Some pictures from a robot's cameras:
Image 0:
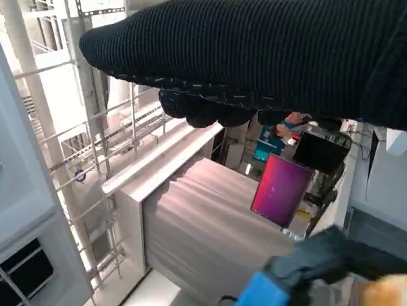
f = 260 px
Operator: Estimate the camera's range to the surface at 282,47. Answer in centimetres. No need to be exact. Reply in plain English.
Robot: From the viewpoint of this photo, the surface at 282,47 is 6 centimeters away.
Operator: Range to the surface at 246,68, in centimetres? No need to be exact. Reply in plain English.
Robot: Relative to the camera, the surface at 246,68 sits at a depth of 7 centimeters.
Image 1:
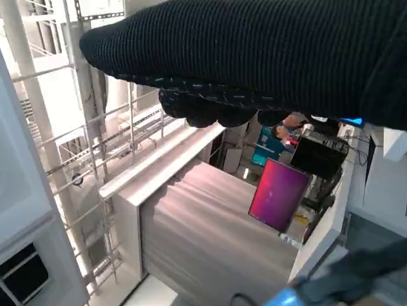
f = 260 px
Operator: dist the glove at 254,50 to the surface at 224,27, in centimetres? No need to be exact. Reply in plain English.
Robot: A straight line from the glove at 254,50 to the surface at 224,27 would be 1 centimeter long.
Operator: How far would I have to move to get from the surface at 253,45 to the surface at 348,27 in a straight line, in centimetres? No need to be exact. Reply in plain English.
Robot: Taking depth into account, the surface at 253,45 and the surface at 348,27 are 2 centimeters apart.
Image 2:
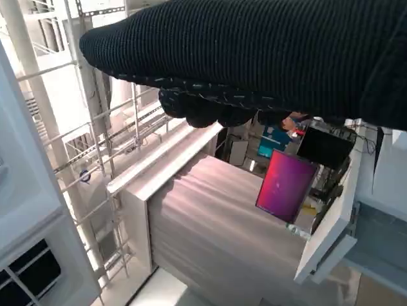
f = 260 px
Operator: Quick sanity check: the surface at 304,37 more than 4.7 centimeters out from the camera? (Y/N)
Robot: Y
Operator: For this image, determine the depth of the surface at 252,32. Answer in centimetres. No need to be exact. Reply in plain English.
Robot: In camera coordinates, the surface at 252,32 has a depth of 6 centimeters.
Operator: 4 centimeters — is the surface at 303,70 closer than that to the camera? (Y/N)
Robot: N
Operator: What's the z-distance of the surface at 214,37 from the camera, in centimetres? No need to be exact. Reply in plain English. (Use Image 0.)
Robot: Judging by eye, the surface at 214,37 is 7 centimeters from the camera.
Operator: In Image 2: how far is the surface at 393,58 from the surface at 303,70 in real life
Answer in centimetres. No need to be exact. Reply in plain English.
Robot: Taking depth into account, the surface at 303,70 and the surface at 393,58 are 2 centimeters apart.
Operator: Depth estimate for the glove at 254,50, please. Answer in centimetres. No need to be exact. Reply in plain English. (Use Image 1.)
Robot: Along the camera's viewing axis, the glove at 254,50 is 6 centimeters out.
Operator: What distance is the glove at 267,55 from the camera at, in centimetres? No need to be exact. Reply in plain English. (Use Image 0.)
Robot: The depth of the glove at 267,55 is 7 centimeters.
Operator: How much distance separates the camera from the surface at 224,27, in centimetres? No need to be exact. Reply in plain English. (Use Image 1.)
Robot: Measured from the camera, the surface at 224,27 is 7 centimeters away.
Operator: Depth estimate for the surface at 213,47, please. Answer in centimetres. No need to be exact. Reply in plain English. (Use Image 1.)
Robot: The surface at 213,47 is at a depth of 7 centimeters.
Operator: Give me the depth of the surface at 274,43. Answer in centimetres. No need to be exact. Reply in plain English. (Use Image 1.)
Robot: The distance between the camera and the surface at 274,43 comes out to 6 centimeters.
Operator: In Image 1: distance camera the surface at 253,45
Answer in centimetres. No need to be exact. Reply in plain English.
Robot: From the lens, the surface at 253,45 is about 6 centimeters away.
